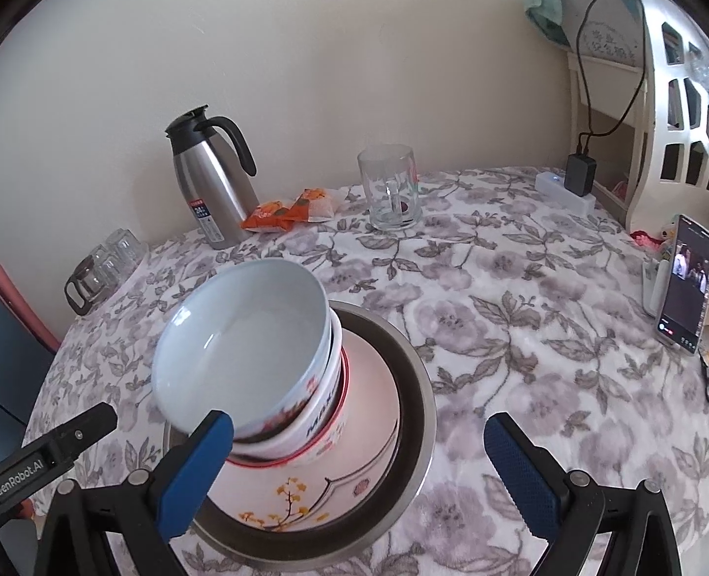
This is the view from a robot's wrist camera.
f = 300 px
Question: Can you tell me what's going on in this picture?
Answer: A two-fingered gripper is positioned over a table with a floral cloth, where stacked bowls and a plate sit in a round metal dish, with a flask, glass mugs, orange packets and a phone around them.

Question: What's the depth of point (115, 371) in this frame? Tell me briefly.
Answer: The camera sees point (115, 371) at a depth of 14.9 inches.

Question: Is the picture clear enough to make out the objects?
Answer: Yes, reasonably clear and evenly lit.

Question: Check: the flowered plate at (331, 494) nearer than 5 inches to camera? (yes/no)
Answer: No.

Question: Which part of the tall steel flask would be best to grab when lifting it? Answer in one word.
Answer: Handle

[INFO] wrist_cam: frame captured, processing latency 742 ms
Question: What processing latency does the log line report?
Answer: The log line reports a processing latency of 742 ms.

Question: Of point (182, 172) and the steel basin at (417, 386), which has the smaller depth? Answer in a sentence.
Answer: Depth-wise, of point (182, 172) and the steel basin at (417, 386), the nearer is the steel basin at (417, 386).

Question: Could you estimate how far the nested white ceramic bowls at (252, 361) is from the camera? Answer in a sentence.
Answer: From the lens, the nested white ceramic bowls at (252, 361) are about 6.4 inches away.

